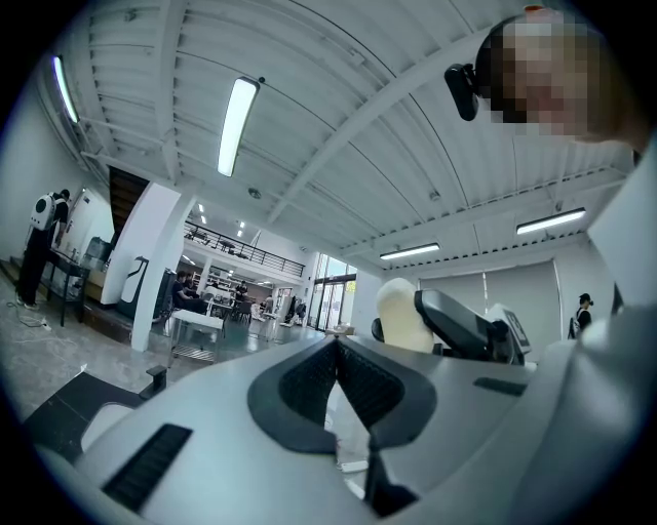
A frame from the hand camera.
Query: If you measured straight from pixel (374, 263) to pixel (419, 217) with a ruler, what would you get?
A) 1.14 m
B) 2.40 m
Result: B
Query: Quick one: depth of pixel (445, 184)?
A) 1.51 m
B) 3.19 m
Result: A
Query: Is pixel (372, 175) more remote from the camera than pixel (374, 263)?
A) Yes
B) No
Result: B
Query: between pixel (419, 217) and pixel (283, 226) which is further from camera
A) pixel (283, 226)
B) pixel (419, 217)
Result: A
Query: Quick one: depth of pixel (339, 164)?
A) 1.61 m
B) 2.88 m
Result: A
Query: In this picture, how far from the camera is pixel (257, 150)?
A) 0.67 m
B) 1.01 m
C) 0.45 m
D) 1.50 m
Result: D
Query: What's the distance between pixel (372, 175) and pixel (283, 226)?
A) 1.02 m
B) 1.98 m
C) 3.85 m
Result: B
